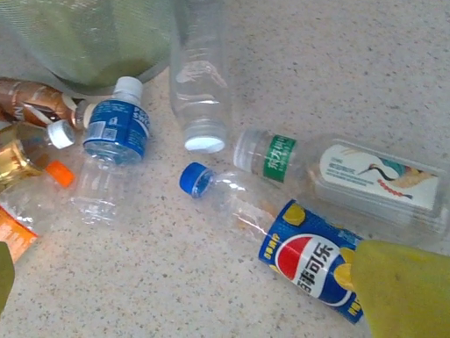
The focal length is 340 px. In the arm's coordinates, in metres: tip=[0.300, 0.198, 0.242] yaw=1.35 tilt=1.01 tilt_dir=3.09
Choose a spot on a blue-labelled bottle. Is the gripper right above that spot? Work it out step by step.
Blue-labelled bottle: at (306, 249)
Where the gripper would land: (252, 307)
Offset right in the picture ≈ 0.046 m
Offset up in the picture ≈ 0.033 m
Picture right, in the arm's axes = (cos(yaw), sin(yaw)) = (cos(1.35), sin(1.35)) = (0.219, 0.976)
Picture up, in the arm's axes = (-sin(yaw), cos(yaw)) = (-0.976, 0.219)
Move = offset right × picture right + offset up × picture up = 0.046 × (0.219, 0.976) + 0.033 × (-0.976, 0.219) = (-0.022, 0.052) m
New position = tip + move = (0.300, 0.198) + (-0.022, 0.052) = (0.278, 0.250) m
Length of the move = √((-0.022)² + 0.052²) = 0.056 m
Lined up (within 0.02 m)? 0.056 ≥ 0.02, so no
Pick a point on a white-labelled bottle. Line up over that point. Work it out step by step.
White-labelled bottle: at (201, 88)
Where the gripper would land: (252, 307)
Offset right in the picture ≈ -0.018 m
Offset up in the picture ≈ 0.168 m
Picture right, in the arm's axes = (cos(yaw), sin(yaw)) = (cos(1.35), sin(1.35)) = (0.219, 0.976)
Picture up, in the arm's axes = (-sin(yaw), cos(yaw)) = (-0.976, 0.219)
Move = offset right × picture right + offset up × picture up = -0.018 × (0.219, 0.976) + 0.168 × (-0.976, 0.219) = (-0.168, 0.019) m
New position = tip + move = (0.300, 0.198) + (-0.168, 0.019) = (0.132, 0.217) m
Length of the move = √((-0.168)² + 0.019²) = 0.169 m
Already lined up (within 0.02 m)? 0.169 ≥ 0.02, so no
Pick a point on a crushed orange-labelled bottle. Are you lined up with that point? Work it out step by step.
Crushed orange-labelled bottle: at (56, 169)
Where the gripper would land: (252, 307)
Offset right in the picture ≈ -0.190 m
Offset up in the picture ≈ 0.135 m
Picture right, in the arm's axes = (cos(yaw), sin(yaw)) = (cos(1.35), sin(1.35)) = (0.219, 0.976)
Picture up, in the arm's axes = (-sin(yaw), cos(yaw)) = (-0.976, 0.219)
Move = offset right × picture right + offset up × picture up = -0.190 × (0.219, 0.976) + 0.135 × (-0.976, 0.219) = (-0.173, -0.156) m
New position = tip + move = (0.300, 0.198) + (-0.173, -0.156) = (0.127, 0.042) m
Length of the move = √((-0.173)² + (-0.156)²) = 0.233 m
Lined up (within 0.02 m)? 0.233 ≥ 0.02, so no
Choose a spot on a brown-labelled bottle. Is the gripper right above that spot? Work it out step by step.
Brown-labelled bottle: at (10, 100)
Where the gripper would land: (252, 307)
Offset right in the picture ≈ -0.249 m
Offset up in the picture ≈ 0.217 m
Picture right, in the arm's axes = (cos(yaw), sin(yaw)) = (cos(1.35), sin(1.35)) = (0.219, 0.976)
Picture up, in the arm's axes = (-sin(yaw), cos(yaw)) = (-0.976, 0.219)
Move = offset right × picture right + offset up × picture up = -0.249 × (0.219, 0.976) + 0.217 × (-0.976, 0.219) = (-0.266, -0.196) m
New position = tip + move = (0.300, 0.198) + (-0.266, -0.196) = (0.034, 0.002) m
Length of the move = √((-0.266)² + (-0.196)²) = 0.330 m
Lined up (within 0.02 m)? 0.330 ≥ 0.02, so no
